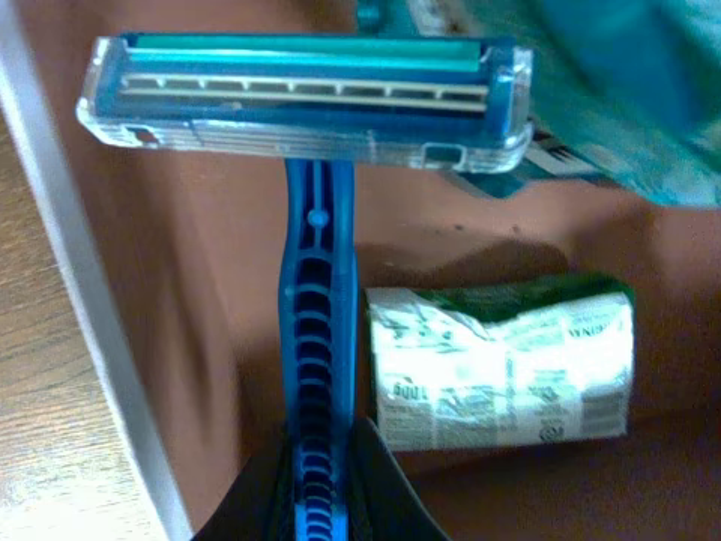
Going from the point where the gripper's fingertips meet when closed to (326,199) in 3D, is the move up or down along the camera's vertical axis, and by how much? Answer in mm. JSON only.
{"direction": "up", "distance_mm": 44}

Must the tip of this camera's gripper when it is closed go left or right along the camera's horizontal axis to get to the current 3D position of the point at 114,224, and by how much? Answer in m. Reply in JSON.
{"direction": "left", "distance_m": 0.051}

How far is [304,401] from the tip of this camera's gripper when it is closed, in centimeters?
1.6

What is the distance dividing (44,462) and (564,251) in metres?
0.226

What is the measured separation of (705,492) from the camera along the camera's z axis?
0.157m

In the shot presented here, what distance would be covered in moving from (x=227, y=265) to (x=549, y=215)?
12.3 centimetres

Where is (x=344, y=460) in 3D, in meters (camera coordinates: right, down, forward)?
(-0.003, 0.034, 0.086)

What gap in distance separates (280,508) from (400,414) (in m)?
0.105

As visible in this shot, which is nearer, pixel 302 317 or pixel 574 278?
pixel 302 317

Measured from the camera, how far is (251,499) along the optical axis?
2.48 inches

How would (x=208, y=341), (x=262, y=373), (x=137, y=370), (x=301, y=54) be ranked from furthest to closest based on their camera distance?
1. (x=262, y=373)
2. (x=208, y=341)
3. (x=137, y=370)
4. (x=301, y=54)

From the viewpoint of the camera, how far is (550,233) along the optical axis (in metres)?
0.189

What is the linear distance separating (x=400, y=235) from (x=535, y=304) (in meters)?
0.053

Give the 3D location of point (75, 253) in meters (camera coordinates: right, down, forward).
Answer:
(-0.058, -0.004, 0.095)

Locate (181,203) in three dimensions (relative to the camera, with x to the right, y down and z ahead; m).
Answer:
(-0.067, -0.025, 0.177)

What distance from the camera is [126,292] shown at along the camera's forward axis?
10.9 cm

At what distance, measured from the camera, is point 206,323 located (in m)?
0.173

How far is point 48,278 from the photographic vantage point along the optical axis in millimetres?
181

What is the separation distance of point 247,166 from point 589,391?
141 mm

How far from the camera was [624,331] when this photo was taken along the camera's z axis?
159 mm

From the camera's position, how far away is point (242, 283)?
0.185 meters

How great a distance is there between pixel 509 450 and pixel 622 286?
0.082 metres

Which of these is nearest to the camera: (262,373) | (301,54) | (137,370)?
(301,54)

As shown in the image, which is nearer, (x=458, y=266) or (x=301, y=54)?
(x=301, y=54)

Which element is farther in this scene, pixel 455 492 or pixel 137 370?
pixel 455 492

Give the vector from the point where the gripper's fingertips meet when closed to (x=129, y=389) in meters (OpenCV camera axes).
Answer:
(-0.043, -0.008, 0.008)

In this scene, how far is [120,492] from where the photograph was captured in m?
0.196
